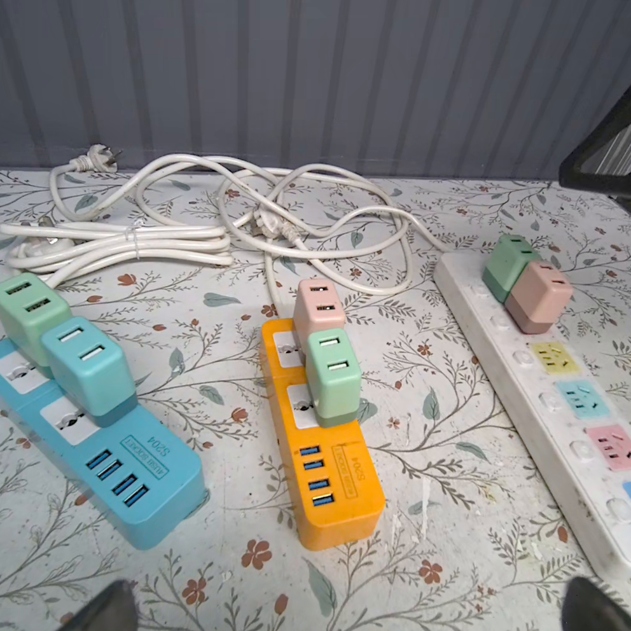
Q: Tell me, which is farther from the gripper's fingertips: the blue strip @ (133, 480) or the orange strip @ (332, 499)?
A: the blue strip
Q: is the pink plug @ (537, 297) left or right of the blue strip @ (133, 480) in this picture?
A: right
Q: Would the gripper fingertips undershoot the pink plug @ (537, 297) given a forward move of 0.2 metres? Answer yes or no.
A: yes
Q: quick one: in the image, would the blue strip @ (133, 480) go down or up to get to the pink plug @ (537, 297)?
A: up
